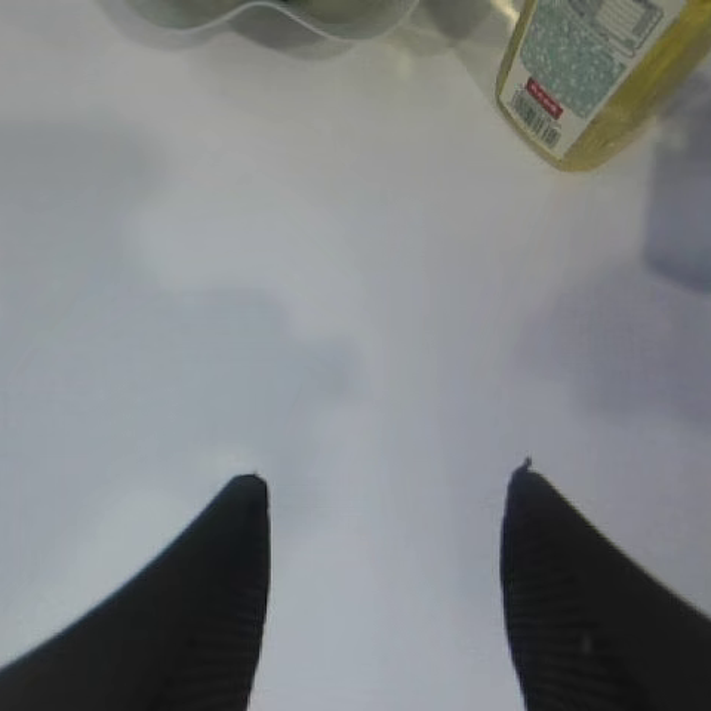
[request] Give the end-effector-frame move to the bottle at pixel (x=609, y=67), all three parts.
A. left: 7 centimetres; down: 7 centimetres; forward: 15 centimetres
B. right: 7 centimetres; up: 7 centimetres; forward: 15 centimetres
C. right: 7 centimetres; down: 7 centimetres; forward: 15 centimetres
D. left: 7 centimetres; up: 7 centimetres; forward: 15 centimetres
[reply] B. right: 7 centimetres; up: 7 centimetres; forward: 15 centimetres
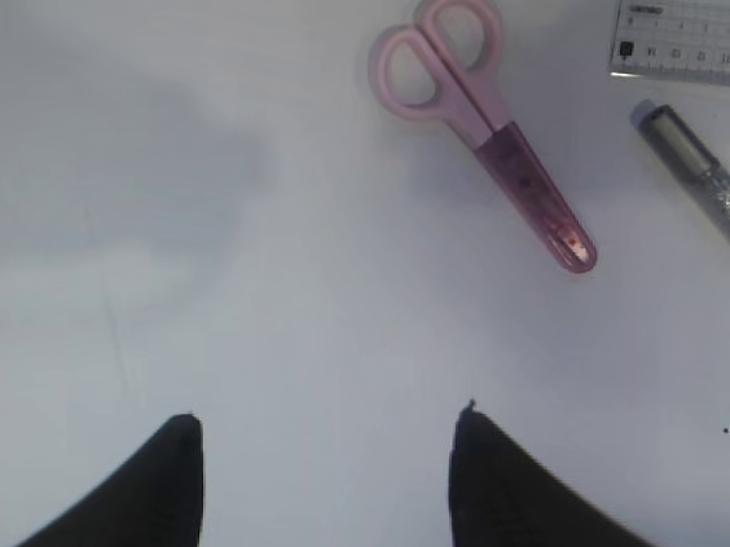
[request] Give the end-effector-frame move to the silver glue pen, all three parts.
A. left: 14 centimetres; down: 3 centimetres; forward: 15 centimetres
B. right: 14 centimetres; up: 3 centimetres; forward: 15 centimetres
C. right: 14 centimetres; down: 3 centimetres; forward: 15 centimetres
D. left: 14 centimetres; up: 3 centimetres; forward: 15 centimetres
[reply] B. right: 14 centimetres; up: 3 centimetres; forward: 15 centimetres
